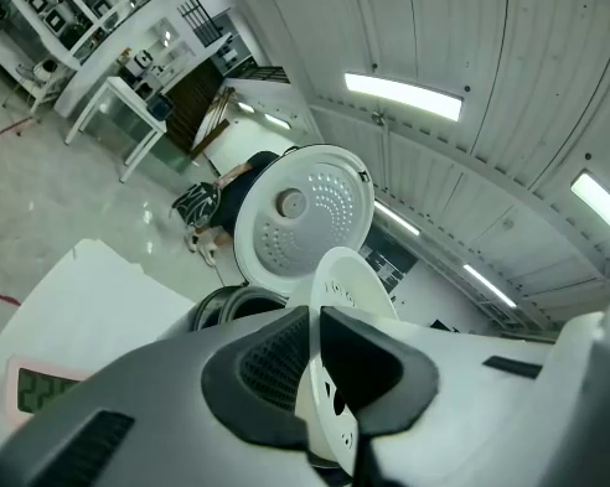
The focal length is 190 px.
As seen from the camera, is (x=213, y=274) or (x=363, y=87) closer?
(x=363, y=87)

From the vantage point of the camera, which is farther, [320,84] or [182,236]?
[320,84]

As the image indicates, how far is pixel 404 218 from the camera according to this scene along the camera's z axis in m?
3.151

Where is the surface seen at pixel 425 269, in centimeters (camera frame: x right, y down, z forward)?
(308.7, 75.0, 432.9)

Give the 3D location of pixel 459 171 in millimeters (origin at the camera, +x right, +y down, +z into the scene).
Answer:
(1880, -818, 1750)

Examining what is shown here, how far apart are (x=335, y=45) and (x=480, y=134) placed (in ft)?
6.317

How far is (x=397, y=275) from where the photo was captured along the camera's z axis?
4.559m

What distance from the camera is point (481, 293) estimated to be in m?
3.430

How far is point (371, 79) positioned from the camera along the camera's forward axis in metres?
1.232

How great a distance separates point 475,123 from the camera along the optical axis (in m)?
1.116

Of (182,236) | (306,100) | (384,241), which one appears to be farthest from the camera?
(384,241)

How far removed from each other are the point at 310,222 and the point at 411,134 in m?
2.320

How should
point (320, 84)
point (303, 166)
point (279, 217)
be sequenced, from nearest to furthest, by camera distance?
point (303, 166) < point (279, 217) < point (320, 84)

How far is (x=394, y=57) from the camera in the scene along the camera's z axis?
3.793ft

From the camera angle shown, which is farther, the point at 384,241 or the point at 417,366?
the point at 384,241

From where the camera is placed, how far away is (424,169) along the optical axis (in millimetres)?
2231

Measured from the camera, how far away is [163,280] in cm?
128.7

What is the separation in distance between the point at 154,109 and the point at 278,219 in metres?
2.166

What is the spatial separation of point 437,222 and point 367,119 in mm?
2314

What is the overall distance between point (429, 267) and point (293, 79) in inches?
201.69

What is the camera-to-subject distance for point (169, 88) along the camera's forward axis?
245.4 cm

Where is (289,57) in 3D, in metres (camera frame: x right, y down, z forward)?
(-0.266, -2.705, 1.948)

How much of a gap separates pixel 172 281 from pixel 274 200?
1.584 meters
